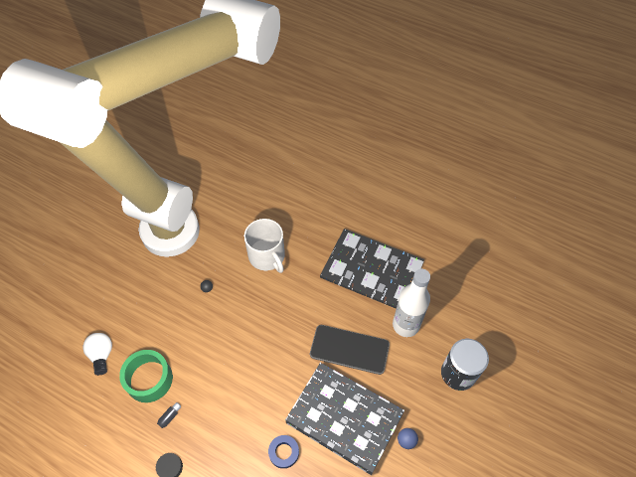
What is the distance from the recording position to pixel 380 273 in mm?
1348

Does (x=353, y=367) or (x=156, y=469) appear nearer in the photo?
(x=156, y=469)

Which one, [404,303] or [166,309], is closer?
[404,303]

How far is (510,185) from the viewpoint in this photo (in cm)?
148.6

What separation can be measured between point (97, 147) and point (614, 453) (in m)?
1.114

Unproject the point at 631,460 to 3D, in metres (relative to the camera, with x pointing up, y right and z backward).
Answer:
(-0.431, 0.609, -1.151)

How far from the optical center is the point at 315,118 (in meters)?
1.599

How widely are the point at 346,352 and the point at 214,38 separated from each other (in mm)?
675

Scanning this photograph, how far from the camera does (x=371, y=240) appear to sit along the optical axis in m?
1.392

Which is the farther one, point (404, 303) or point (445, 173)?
point (445, 173)

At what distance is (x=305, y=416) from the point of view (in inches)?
45.78

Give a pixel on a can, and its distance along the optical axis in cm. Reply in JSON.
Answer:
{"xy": [464, 364], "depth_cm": 113.7}

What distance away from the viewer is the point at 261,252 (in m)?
1.293

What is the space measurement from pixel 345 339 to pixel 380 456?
252 mm

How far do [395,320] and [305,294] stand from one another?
210mm

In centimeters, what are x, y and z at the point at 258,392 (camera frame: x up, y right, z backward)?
(-31.6, -12.2, -122.0)

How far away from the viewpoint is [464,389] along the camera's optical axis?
1209 millimetres

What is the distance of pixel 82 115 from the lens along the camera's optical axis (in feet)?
2.862
